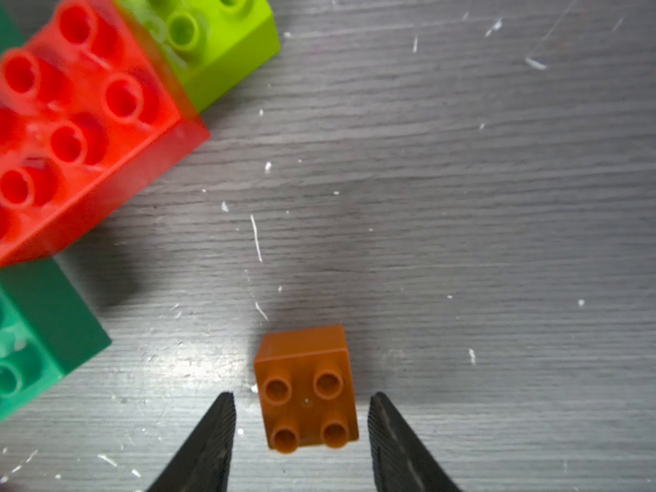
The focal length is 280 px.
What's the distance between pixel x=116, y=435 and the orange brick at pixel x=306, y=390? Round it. 10 cm
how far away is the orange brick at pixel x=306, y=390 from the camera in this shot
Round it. 9 cm
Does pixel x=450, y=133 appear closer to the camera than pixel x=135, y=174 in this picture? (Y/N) N
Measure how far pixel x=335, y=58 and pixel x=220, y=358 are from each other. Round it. 11 cm
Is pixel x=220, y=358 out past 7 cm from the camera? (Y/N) Y
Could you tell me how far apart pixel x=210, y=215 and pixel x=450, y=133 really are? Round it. 9 cm
